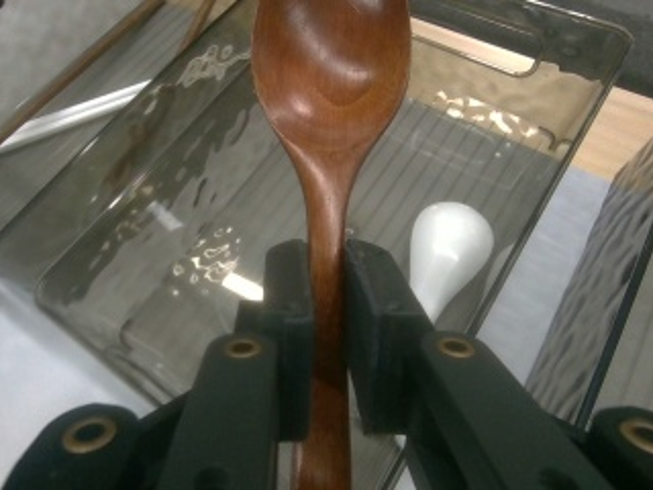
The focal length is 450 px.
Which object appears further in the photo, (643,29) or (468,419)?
(643,29)

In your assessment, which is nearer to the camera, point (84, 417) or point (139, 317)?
point (84, 417)

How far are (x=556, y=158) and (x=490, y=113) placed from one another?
4.9 cm

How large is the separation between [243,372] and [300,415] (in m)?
0.018

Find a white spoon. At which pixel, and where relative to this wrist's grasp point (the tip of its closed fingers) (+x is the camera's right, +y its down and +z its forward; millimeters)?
(447, 248), offset (65, -5, 126)

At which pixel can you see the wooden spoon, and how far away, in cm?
(329, 123), 8.7 cm

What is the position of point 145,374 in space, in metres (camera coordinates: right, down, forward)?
(-0.097, 0.069, 0.229)

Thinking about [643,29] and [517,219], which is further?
[643,29]

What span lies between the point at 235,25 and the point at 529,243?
207 mm

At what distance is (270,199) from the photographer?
273 mm

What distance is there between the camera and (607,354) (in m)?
0.162

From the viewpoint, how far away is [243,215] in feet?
0.880

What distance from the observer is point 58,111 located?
30.0 cm

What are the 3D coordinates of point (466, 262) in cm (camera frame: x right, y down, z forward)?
(7.2, 0.9, 23.7)

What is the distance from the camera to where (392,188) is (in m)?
0.276

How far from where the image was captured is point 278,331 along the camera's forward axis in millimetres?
69

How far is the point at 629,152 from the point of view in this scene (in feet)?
0.956

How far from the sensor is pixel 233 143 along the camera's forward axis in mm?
245
